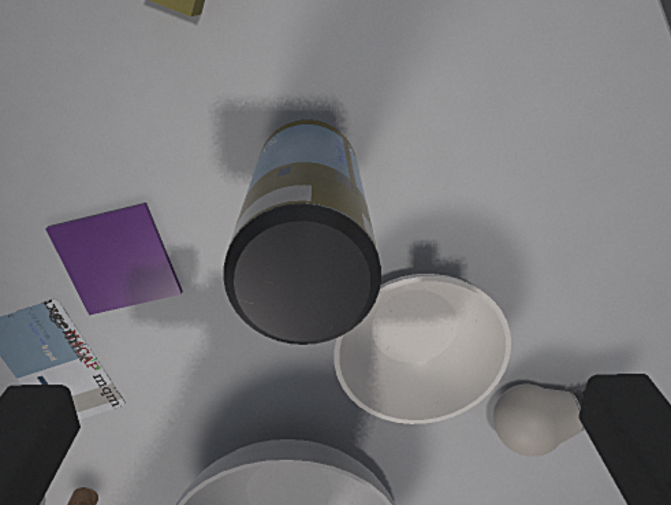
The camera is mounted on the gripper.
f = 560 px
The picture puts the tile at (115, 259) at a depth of 32.2 centimetres.
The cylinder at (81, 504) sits 38.9 centimetres from the camera.
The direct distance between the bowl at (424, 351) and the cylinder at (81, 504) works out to 25.9 centimetres.
